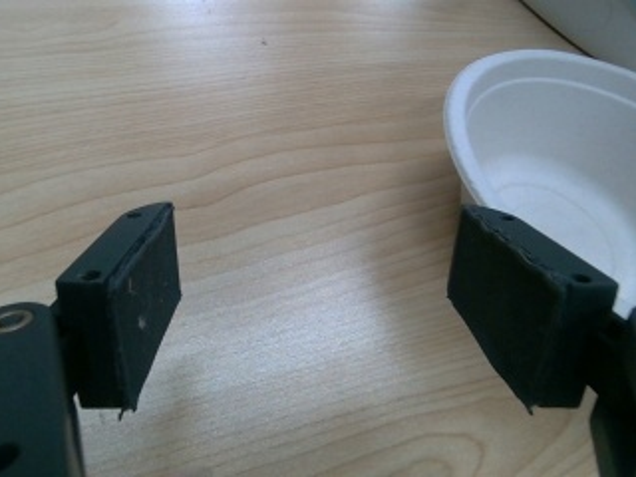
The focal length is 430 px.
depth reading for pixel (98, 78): 19.5 centimetres
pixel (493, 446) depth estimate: 14.3 centimetres
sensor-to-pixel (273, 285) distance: 15.7 centimetres
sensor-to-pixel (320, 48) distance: 24.1 centimetres
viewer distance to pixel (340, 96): 22.2 centimetres
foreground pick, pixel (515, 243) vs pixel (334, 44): pixel (515, 243)
